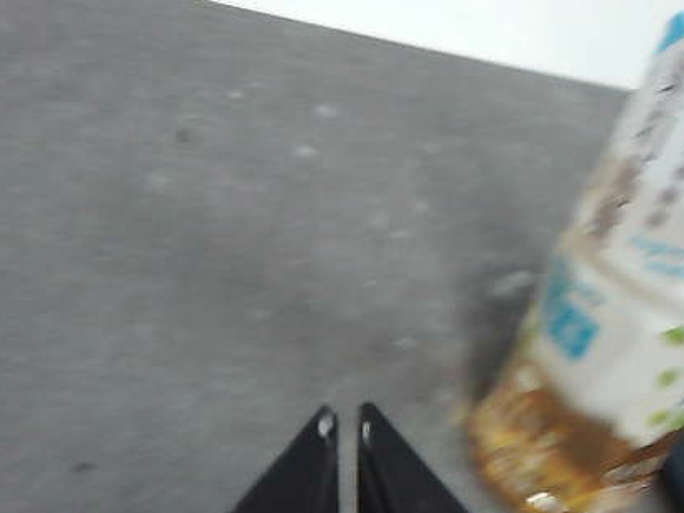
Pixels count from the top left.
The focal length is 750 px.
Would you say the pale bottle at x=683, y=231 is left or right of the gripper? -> Right
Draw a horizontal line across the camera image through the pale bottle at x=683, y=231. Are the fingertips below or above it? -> Below
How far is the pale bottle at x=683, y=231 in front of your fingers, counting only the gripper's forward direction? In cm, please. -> 8.6 centimetres
